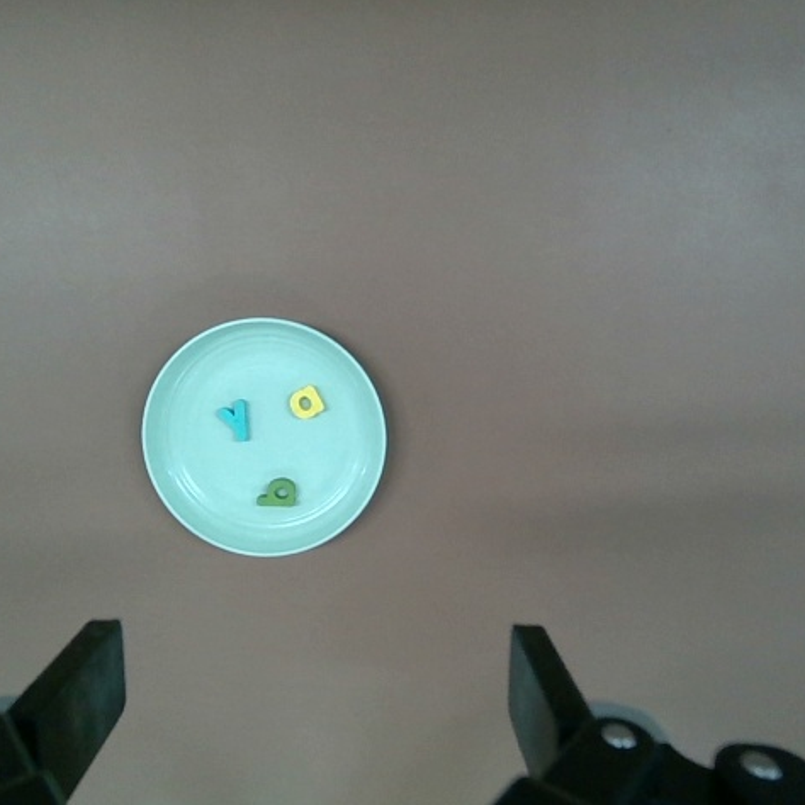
From the hand's current position, the blue plate at x=223, y=455 is to the left.
Depth-wise, along the approach, the blue plate at x=223, y=455 lies in front of the fingers by thirty-nine centimetres.
